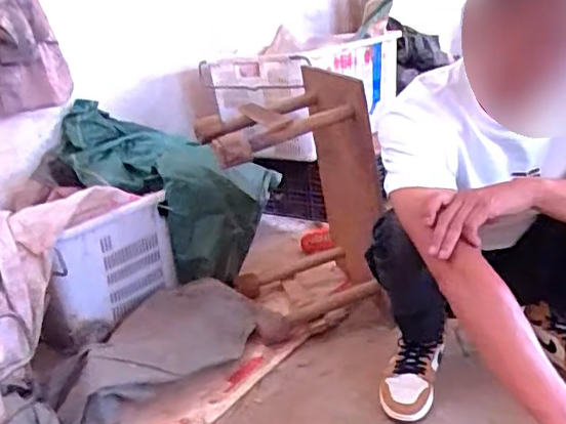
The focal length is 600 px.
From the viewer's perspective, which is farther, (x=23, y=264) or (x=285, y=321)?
(x=285, y=321)

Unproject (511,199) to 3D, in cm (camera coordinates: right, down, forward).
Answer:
(31.6, -1.8, 82.5)

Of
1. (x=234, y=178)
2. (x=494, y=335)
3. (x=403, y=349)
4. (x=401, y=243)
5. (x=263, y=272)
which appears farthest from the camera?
(x=263, y=272)

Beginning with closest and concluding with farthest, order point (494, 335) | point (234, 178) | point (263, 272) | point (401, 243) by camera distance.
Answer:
1. point (494, 335)
2. point (401, 243)
3. point (234, 178)
4. point (263, 272)

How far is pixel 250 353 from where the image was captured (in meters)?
1.330

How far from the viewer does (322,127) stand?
1.318 meters

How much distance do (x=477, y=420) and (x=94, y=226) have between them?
0.850 metres

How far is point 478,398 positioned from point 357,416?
230 mm

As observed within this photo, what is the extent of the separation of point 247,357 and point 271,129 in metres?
0.506

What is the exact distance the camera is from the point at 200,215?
1391 millimetres

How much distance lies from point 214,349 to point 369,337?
343mm

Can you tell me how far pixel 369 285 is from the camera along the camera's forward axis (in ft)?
4.711

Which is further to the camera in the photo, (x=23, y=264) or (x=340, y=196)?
(x=340, y=196)

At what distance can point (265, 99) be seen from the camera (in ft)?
5.372

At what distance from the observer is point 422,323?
1120mm

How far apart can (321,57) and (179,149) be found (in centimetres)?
46.9

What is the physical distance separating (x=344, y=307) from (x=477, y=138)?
2.044 feet

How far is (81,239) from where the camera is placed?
48.87 inches

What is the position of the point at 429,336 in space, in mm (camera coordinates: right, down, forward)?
(282, 241, 1149)

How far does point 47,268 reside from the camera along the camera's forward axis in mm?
1213

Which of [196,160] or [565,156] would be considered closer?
[565,156]

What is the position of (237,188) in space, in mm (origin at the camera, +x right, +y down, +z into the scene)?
(-113, -57, 1477)

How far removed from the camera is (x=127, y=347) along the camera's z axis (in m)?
1.183
